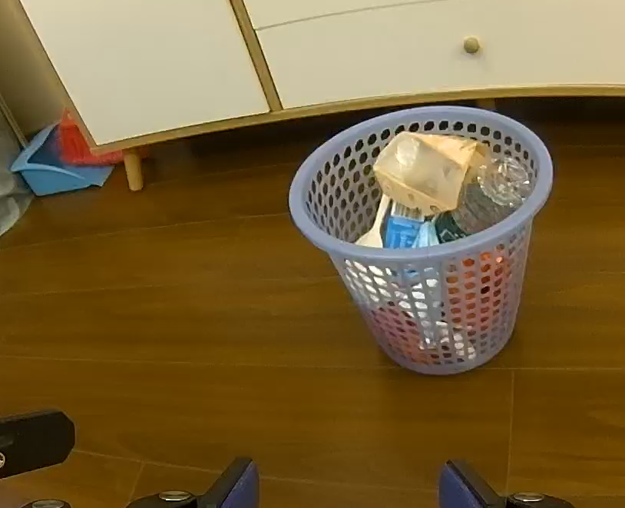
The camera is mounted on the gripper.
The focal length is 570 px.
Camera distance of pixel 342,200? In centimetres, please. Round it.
about 55 centimetres

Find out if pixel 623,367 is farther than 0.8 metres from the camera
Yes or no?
no

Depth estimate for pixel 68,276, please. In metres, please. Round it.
about 0.97 metres

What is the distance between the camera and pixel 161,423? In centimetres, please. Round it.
about 64 centimetres

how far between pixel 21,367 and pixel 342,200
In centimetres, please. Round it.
about 62 centimetres

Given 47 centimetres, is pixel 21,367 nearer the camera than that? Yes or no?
no

